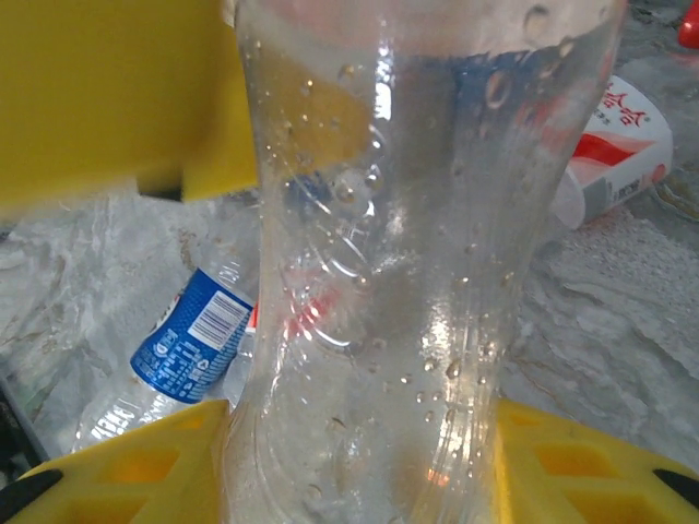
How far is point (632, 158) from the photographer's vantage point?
7.94 inches

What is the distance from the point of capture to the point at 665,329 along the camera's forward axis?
0.212 metres

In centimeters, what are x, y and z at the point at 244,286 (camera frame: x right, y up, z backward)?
(-7.2, -1.6, -28.7)

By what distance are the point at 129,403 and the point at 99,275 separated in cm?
16.2

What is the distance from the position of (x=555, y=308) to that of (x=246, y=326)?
19.5 centimetres

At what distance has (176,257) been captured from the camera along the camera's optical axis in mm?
397

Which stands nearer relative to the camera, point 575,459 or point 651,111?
point 575,459

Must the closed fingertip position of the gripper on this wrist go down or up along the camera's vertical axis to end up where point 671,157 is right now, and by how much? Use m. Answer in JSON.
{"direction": "up", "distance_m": 0.087}

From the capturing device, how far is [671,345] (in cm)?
20.8

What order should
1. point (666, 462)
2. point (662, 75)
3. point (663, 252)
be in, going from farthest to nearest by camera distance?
point (662, 75)
point (663, 252)
point (666, 462)

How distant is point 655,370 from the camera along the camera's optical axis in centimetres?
20.6

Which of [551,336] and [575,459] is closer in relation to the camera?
[575,459]

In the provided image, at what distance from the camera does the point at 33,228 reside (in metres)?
0.543

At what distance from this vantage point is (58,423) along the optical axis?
369mm

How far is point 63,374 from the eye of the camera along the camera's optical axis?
1.293ft

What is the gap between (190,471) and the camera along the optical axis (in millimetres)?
64

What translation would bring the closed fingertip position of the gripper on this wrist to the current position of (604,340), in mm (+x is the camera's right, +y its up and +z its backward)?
(132, -5, -128)

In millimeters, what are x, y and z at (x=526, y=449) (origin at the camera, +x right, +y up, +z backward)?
(28, -30, -68)

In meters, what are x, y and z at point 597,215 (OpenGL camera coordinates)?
(0.134, 0.025, -0.229)

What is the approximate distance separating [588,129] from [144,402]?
0.349 metres

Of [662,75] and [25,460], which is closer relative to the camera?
[662,75]

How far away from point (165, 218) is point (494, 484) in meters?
0.424

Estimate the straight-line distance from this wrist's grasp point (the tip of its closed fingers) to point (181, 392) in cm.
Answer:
21.7

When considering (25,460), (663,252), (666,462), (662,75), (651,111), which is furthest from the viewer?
(25,460)

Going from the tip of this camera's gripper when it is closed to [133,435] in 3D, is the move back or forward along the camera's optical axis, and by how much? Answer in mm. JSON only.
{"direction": "back", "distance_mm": 18}

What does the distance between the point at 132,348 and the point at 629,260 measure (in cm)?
37.7

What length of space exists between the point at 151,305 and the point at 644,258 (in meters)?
0.375
